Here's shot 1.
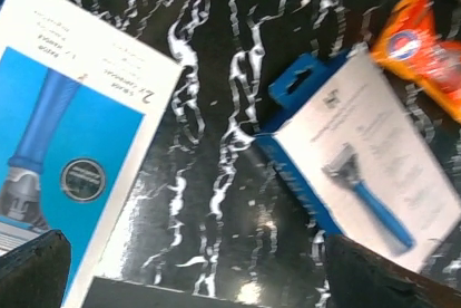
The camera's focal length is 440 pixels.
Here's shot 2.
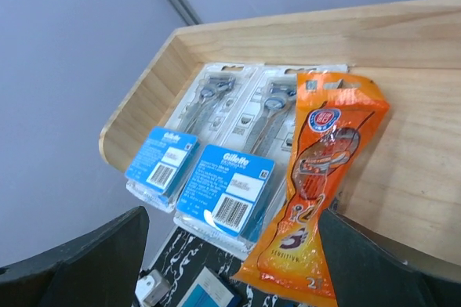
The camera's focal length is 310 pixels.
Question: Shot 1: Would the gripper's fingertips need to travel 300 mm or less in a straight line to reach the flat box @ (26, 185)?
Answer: yep

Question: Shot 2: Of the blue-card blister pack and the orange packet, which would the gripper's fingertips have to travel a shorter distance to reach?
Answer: the orange packet

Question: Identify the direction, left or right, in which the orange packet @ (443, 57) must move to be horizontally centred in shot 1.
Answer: left

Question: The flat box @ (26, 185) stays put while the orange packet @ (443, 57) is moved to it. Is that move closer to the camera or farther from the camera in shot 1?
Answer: closer

